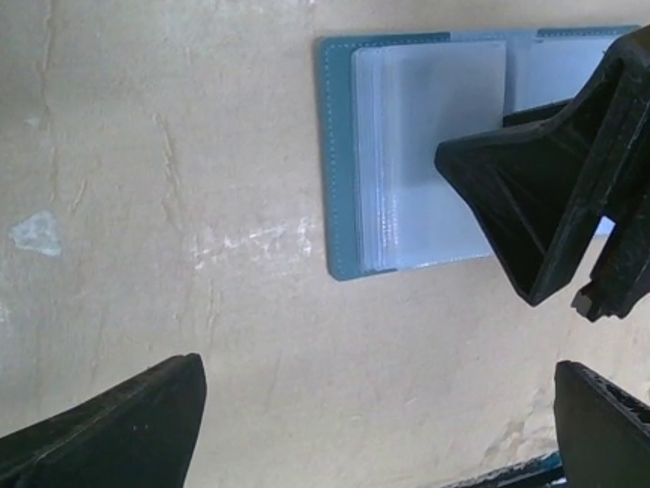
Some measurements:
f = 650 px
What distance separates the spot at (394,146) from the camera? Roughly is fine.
roughly 27 centimeters
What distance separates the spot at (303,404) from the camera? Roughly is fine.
roughly 31 centimeters
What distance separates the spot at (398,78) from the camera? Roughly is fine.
roughly 26 centimeters
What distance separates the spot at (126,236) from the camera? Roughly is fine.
roughly 26 centimeters
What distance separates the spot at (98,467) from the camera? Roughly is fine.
roughly 10 centimeters
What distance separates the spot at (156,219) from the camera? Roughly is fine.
roughly 27 centimeters
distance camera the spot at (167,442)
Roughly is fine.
roughly 13 centimeters
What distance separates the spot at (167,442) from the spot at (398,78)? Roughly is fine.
roughly 18 centimeters
